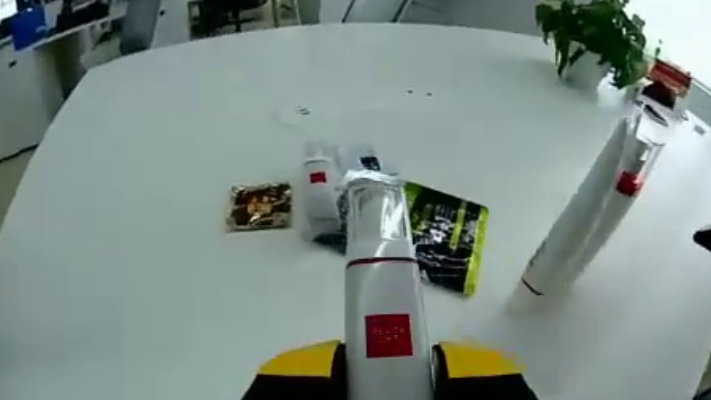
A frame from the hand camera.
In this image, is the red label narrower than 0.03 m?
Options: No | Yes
Yes
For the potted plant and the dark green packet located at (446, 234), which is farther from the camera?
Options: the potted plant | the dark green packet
the potted plant
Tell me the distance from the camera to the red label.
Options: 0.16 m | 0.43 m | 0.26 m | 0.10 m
0.10 m
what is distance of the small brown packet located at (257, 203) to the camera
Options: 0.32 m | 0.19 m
0.32 m
